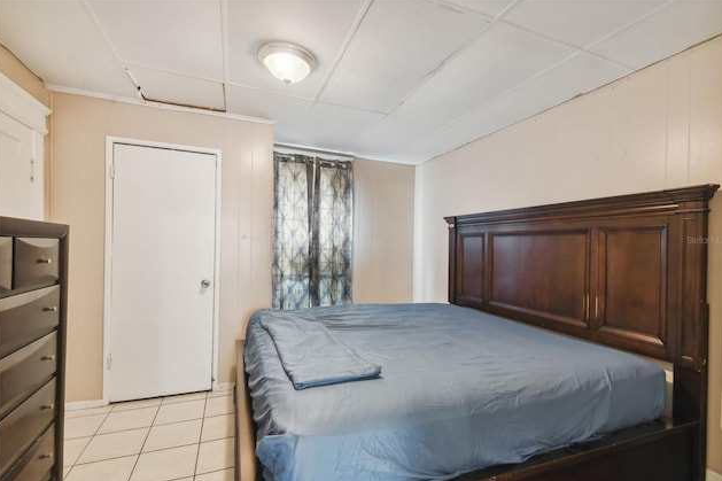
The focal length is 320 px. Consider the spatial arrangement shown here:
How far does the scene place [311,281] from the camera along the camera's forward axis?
371cm

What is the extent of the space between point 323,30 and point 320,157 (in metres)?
2.13

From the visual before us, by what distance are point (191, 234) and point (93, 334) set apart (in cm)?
105

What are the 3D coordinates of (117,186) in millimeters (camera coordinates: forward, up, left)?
(2559, 434, 1953)

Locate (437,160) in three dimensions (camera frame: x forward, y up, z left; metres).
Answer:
(3.94, 0.99, -0.95)

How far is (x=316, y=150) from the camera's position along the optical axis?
3.79 m

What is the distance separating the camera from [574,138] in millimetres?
2343

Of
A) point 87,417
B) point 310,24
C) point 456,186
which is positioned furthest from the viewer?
point 456,186

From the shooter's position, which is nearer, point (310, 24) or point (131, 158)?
point (310, 24)

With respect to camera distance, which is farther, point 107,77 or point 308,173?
point 308,173

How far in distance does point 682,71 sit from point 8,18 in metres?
3.64

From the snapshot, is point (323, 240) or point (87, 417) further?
point (323, 240)

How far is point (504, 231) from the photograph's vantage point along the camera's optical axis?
9.23 ft

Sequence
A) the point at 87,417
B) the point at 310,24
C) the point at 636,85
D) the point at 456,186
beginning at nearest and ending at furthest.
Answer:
the point at 310,24 < the point at 636,85 < the point at 87,417 < the point at 456,186

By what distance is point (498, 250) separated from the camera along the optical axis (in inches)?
113

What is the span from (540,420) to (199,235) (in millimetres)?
2713

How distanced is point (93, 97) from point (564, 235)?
373 centimetres

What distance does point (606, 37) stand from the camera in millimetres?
1698

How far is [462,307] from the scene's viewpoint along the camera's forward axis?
3.23 metres

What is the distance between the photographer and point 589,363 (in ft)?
5.25

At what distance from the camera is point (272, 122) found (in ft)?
9.82

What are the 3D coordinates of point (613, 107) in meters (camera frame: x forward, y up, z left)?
(2.10, 0.88, -1.66)

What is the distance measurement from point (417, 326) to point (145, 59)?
8.33ft
